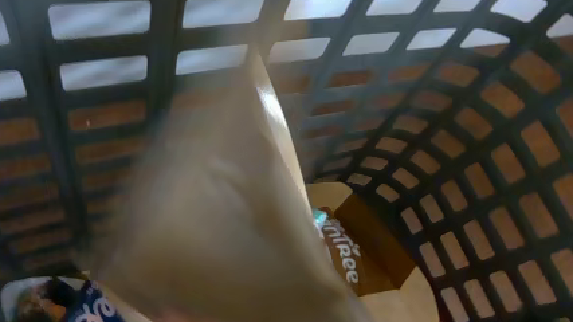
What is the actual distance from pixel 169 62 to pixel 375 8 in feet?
0.260

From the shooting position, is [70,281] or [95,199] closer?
[95,199]

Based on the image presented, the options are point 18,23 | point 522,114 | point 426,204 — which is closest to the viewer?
point 18,23

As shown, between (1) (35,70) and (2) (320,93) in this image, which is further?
(2) (320,93)

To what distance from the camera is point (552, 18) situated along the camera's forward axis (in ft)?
0.660

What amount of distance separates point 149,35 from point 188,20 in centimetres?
1.3

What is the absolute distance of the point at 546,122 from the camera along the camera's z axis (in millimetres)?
217

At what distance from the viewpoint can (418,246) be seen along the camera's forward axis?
1.047 feet

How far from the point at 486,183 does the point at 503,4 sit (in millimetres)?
108

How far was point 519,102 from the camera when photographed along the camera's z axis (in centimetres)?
22.5

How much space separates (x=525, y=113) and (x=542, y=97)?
13 millimetres

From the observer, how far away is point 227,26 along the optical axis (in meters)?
0.148

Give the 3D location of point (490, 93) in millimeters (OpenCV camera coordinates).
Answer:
(113, -38, 238)

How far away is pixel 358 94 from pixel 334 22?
0.058m

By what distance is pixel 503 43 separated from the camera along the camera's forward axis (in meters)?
0.221

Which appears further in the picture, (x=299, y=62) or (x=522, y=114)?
(x=522, y=114)

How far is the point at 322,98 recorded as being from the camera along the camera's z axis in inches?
8.22

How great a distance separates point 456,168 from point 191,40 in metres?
0.194

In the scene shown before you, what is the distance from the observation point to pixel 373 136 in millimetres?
266

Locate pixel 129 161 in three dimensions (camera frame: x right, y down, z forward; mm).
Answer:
(-68, 0, 191)

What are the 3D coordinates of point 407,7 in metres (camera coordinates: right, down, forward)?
(0.048, -0.061, 0.174)

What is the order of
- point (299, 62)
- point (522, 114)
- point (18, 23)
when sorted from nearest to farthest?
point (18, 23) → point (299, 62) → point (522, 114)

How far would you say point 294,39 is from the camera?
0.166 metres
